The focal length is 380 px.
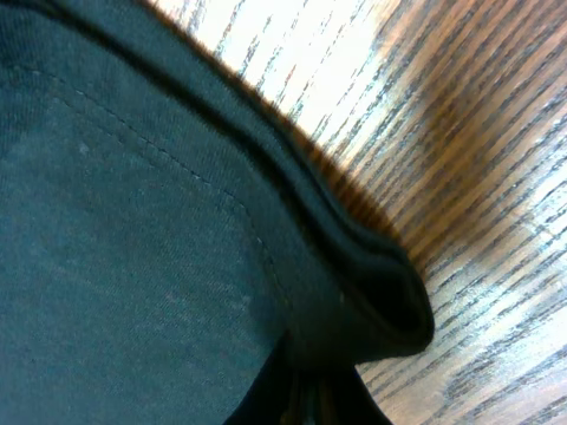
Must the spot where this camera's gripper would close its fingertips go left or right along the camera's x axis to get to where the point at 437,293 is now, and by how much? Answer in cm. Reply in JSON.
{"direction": "right", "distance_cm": 2.6}

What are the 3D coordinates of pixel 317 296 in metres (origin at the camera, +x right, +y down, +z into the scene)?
(0.007, 0.018, 0.082)

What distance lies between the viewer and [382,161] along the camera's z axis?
0.070m

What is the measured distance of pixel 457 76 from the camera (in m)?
0.060

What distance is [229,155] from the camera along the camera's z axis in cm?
7.7

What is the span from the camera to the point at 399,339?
0.267 feet

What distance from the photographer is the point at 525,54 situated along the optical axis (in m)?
0.056

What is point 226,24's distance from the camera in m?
0.069

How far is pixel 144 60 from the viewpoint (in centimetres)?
7.6

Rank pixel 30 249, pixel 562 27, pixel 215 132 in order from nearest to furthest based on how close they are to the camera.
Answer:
pixel 562 27, pixel 215 132, pixel 30 249

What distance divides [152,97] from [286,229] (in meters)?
0.037

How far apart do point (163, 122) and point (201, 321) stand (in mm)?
53

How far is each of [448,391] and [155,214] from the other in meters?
0.080

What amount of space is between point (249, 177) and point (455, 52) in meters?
0.043

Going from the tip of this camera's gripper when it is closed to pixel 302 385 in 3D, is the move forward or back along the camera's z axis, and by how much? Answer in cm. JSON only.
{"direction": "back", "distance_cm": 2.8}

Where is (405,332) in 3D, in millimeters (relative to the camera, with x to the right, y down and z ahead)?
(27, 26, 81)

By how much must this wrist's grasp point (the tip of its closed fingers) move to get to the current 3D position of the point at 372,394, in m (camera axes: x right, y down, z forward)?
(0.017, 0.012, 0.001)

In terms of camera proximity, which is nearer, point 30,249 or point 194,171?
point 194,171

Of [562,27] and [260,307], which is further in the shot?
[260,307]

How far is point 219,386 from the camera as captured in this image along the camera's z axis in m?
0.112

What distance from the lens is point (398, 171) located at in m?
0.070

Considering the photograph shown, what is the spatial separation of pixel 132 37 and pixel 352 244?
0.058 meters

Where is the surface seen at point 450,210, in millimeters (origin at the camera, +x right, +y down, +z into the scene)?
(31, 0, 70)

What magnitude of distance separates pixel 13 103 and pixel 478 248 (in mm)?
104

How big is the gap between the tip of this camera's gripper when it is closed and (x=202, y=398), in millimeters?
44

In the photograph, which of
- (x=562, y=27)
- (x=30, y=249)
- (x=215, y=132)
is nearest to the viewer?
(x=562, y=27)
